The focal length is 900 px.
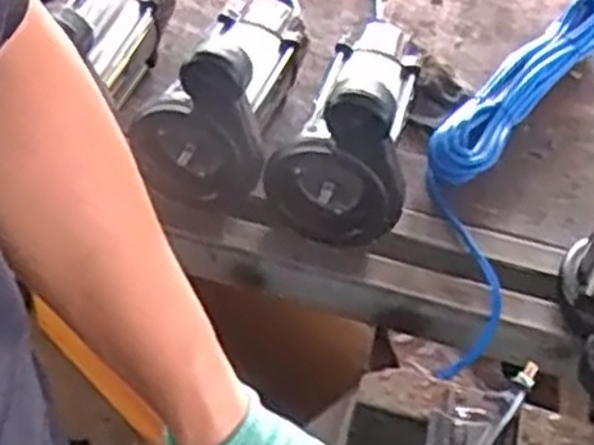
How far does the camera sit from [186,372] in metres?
0.472

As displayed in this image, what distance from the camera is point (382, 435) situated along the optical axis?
0.693m

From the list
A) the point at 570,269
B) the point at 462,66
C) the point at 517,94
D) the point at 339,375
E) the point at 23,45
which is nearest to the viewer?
the point at 23,45

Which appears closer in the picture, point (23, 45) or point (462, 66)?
point (23, 45)

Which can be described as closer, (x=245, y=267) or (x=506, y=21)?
(x=245, y=267)

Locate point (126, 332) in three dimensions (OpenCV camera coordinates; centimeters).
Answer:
(-8.9, 5.7, 47.0)

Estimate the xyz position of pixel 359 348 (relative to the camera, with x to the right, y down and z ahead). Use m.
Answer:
(0.088, 0.176, 1.277)

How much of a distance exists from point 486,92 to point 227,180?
291 mm

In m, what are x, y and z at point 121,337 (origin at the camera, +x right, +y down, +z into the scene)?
(-0.092, 0.060, 0.474)

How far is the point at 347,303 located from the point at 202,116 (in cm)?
20.9

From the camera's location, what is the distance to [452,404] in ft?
2.298

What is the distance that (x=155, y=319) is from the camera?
1.534 ft

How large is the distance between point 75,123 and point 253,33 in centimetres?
44.7

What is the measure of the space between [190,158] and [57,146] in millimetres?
351

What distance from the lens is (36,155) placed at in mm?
449

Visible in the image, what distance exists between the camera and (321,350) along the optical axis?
4.319 feet

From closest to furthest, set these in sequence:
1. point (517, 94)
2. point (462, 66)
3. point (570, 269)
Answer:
point (570, 269), point (517, 94), point (462, 66)

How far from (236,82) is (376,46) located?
0.195 meters

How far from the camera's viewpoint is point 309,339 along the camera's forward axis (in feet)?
4.322

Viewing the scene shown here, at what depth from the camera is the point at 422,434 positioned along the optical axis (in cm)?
68.2

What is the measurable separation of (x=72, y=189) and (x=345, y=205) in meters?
0.367

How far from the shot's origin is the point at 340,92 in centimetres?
71.2

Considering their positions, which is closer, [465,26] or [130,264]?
[130,264]
